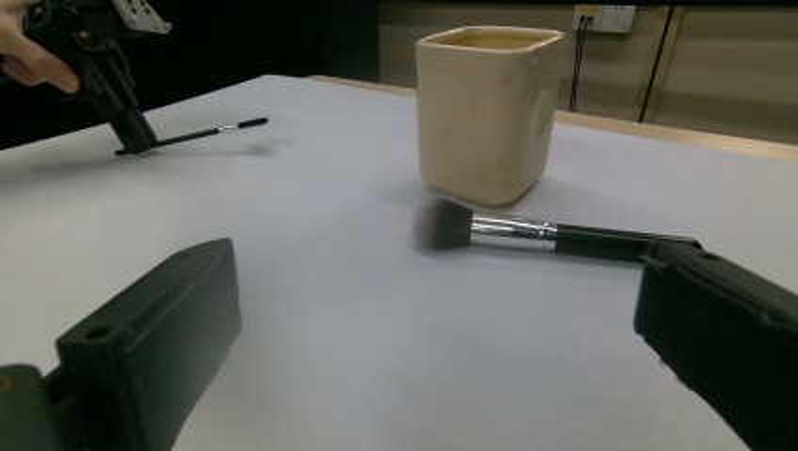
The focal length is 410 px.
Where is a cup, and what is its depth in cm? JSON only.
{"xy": [488, 66], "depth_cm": 23.9}
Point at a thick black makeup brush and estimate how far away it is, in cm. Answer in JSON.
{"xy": [450, 226], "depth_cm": 24.9}
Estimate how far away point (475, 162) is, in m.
0.276
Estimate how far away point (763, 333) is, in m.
0.062
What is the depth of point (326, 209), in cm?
30.8
